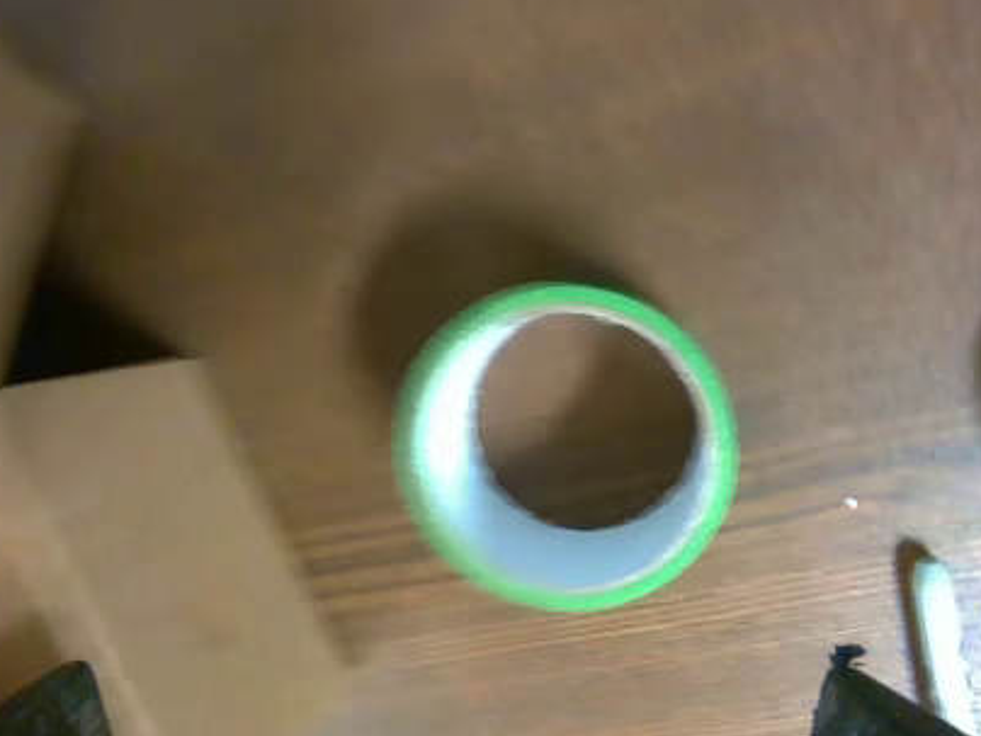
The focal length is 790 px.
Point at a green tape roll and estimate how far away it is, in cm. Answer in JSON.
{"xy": [557, 567], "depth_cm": 23.5}
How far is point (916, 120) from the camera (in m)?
0.219
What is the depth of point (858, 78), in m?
0.221
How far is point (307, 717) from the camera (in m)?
0.282
